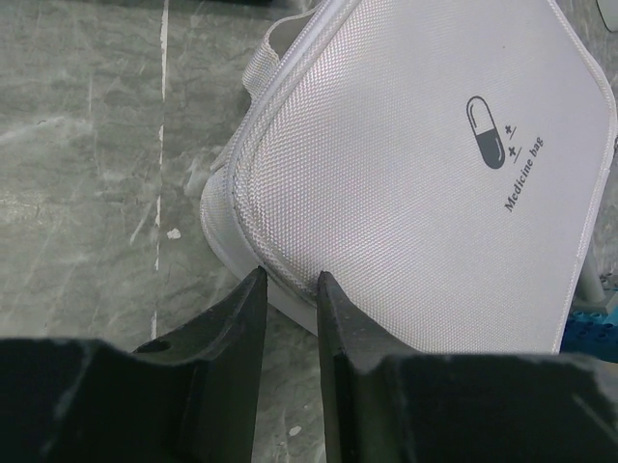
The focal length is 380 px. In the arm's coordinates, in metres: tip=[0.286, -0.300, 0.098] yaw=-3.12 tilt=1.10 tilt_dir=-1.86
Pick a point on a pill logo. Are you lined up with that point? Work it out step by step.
Pill logo: pixel (479, 115)
Spot straight below the gripper: (292, 278)
Error right in the image ≈ 0.101 m
Error up in the image ≈ 0.087 m
Image right, in the arm's axes = (cos(yaw), sin(yaw)) = (cos(-3.12), sin(-3.12)) = (-1.000, -0.022)
Image up, in the arm's axes = (-sin(yaw), cos(yaw)) = (0.022, -1.000)
Move = error right × image right + error up × image up = 0.101 × (-1.000, -0.022) + 0.087 × (0.022, -1.000) = (-0.099, -0.089) m
New position = tip + move = (0.286, -0.300) + (-0.099, -0.089) = (0.187, -0.389) m
Length of the move = √((-0.099)² + (-0.089)²) = 0.133 m
Lined up (within 0.02 m)? 0.133 ≥ 0.02, so no
